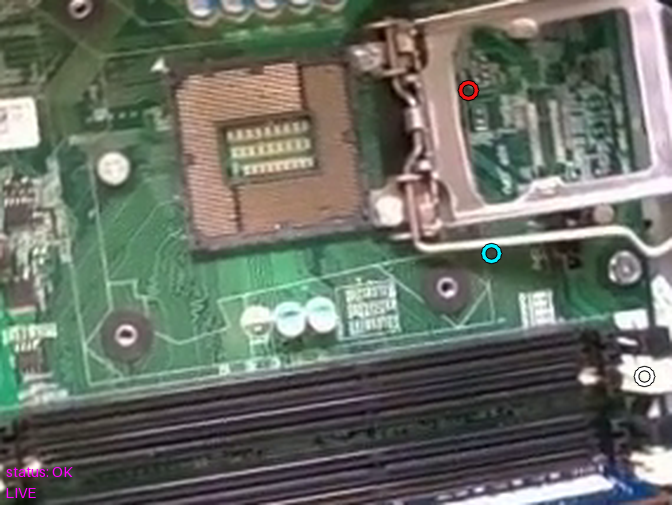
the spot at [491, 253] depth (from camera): 22 cm
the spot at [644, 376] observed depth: 21 cm
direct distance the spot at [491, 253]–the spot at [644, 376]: 4 cm
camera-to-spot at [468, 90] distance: 22 cm
